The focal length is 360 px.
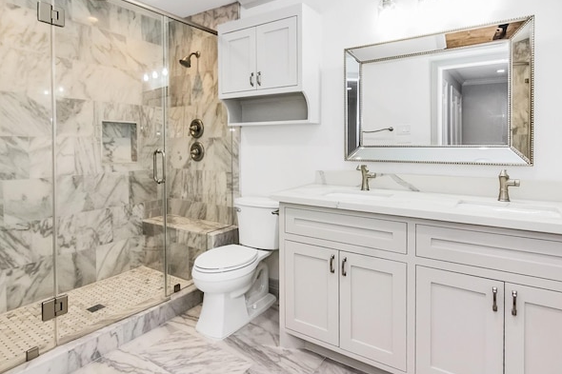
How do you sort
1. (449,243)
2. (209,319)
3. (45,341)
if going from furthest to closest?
1. (209,319)
2. (45,341)
3. (449,243)

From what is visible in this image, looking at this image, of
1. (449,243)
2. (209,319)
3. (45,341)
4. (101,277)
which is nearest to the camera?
(449,243)

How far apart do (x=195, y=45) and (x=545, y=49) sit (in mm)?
2395

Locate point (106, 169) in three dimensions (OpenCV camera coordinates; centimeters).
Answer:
(-146, -14, 295)

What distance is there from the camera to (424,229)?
161cm

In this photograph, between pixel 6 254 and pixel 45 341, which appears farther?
pixel 6 254

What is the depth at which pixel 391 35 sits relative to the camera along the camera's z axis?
222 centimetres

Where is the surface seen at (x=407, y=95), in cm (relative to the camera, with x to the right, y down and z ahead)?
(76, -55, 218)

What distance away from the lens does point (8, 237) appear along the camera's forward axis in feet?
7.90

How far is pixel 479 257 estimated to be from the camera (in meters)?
1.48

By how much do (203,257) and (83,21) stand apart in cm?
197

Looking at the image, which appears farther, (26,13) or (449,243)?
(26,13)

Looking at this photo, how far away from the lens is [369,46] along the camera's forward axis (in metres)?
2.27

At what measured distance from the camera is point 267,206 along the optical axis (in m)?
2.48

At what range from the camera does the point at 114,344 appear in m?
2.09

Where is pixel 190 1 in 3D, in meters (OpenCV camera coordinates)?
(-0.73, -1.50, 2.88)

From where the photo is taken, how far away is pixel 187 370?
1895mm

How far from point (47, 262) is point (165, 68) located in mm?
1738

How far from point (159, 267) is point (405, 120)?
2146 millimetres

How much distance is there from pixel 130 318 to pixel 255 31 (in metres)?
2.06

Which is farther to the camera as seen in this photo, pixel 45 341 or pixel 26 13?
pixel 26 13

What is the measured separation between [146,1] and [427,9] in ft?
7.13

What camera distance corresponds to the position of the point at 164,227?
2.90 m
